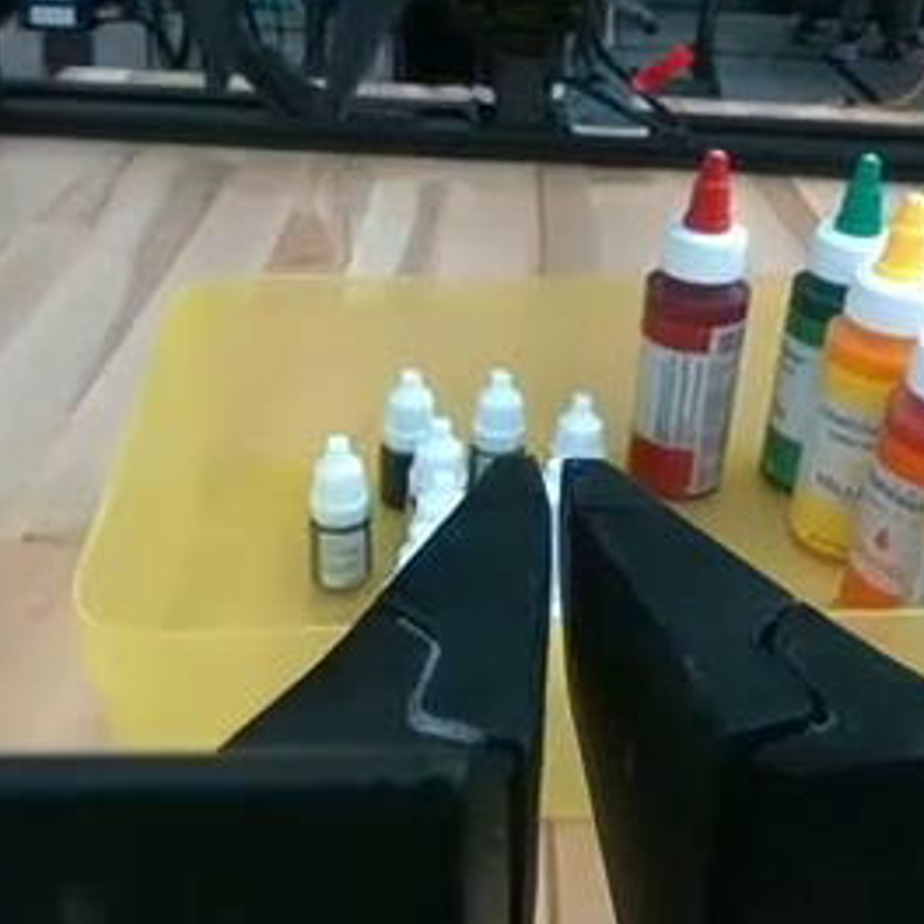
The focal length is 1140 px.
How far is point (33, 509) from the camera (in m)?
0.38
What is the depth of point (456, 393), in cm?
41.4
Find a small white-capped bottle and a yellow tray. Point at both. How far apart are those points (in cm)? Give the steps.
Small white-capped bottle: at (341, 537), depth ≈ 34.1 cm
Yellow tray: at (302, 369), depth ≈ 40.5 cm
Offset in the image plane ≈ 5.2 cm
Depth offset = 40.5 - 34.1 = 6.4 cm
Total distance = √(offset in the image plane² + depth offset²) = √(5.2² + 6.4²) = 8.2 cm
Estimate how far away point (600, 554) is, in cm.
8.8
